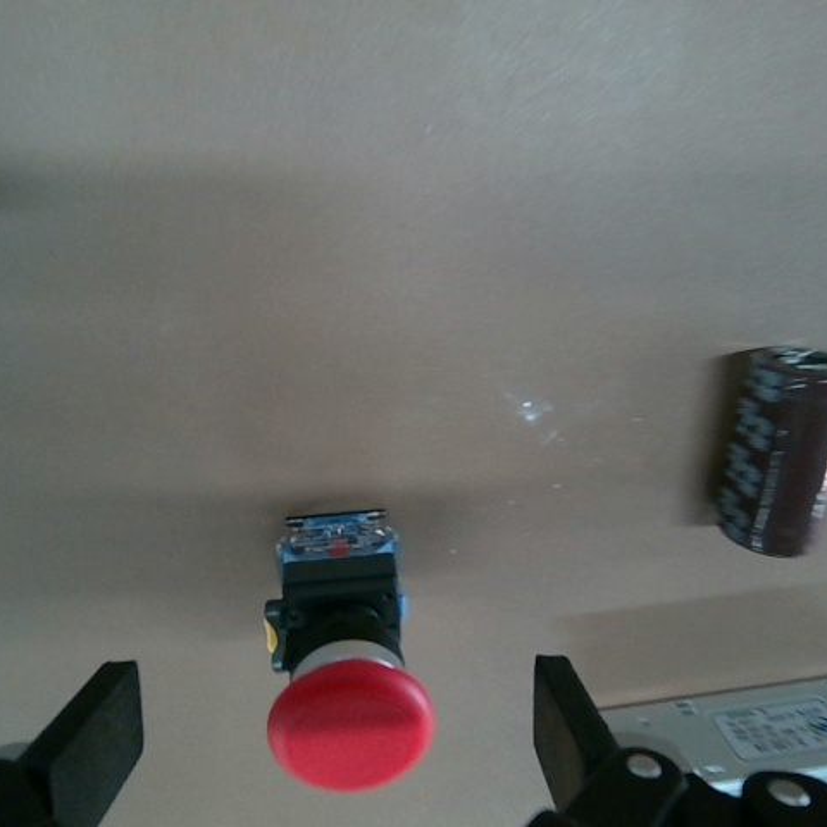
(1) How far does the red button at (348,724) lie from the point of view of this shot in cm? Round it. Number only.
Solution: 15
